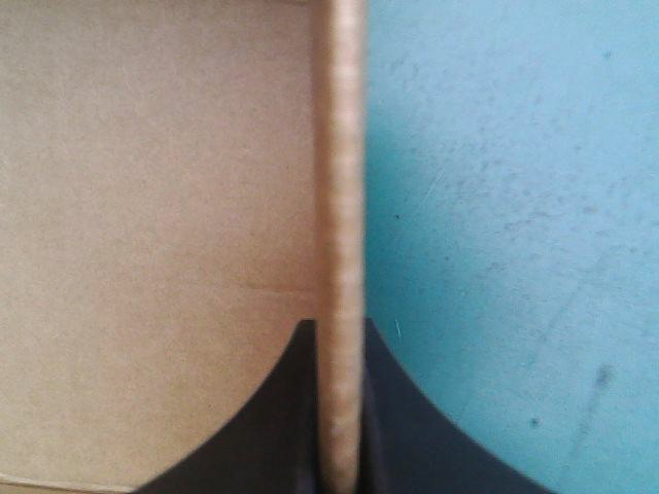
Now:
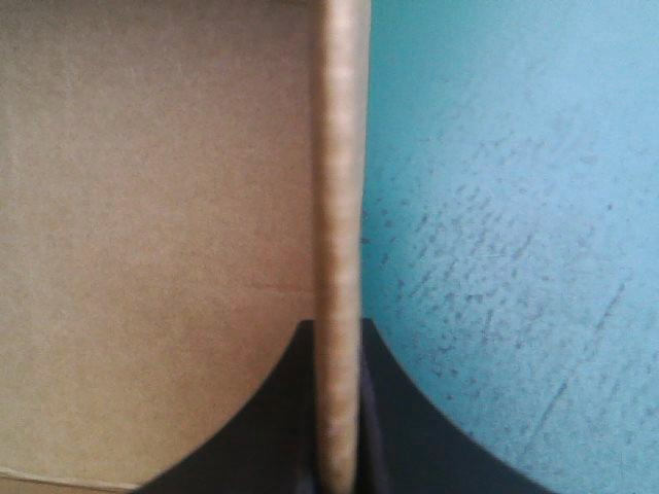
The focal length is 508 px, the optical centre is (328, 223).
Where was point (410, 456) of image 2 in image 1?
on the gripper
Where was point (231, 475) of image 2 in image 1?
on the gripper
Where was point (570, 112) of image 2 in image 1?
out of view
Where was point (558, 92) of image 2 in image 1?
out of view
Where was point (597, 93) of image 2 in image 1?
out of view
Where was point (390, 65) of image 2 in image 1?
out of view
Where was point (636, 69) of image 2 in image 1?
out of view
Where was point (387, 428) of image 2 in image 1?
on the gripper
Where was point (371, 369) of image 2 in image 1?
on the gripper
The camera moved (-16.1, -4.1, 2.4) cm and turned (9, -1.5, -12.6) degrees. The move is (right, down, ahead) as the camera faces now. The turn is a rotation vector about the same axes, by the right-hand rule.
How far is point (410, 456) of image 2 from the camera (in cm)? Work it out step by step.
In image 1: it moves with the camera, so can't triangulate
Estimated depth ≈ 6.7 cm
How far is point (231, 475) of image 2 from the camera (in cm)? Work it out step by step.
In image 1: it moves with the camera, so can't triangulate
Estimated depth ≈ 6.2 cm
